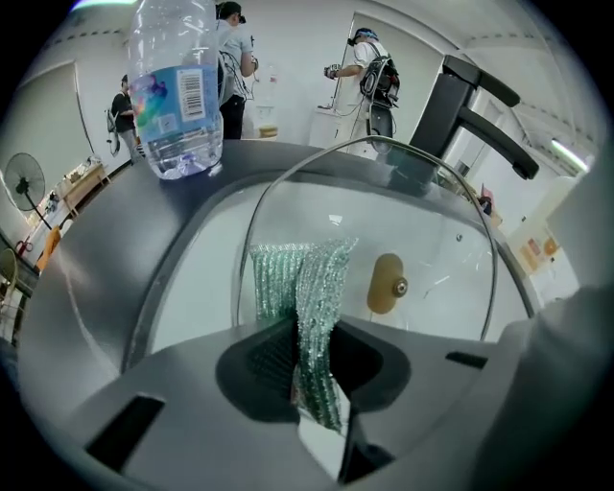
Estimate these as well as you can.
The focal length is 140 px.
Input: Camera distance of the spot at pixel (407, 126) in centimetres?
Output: 166.2 centimeters
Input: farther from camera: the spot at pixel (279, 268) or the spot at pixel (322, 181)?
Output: the spot at pixel (322, 181)
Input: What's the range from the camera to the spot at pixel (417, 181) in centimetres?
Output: 15.3 centimeters
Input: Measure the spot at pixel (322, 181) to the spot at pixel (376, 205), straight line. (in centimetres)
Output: 6.4 centimeters
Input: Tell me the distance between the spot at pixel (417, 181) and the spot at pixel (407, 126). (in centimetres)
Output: 278.0 centimeters
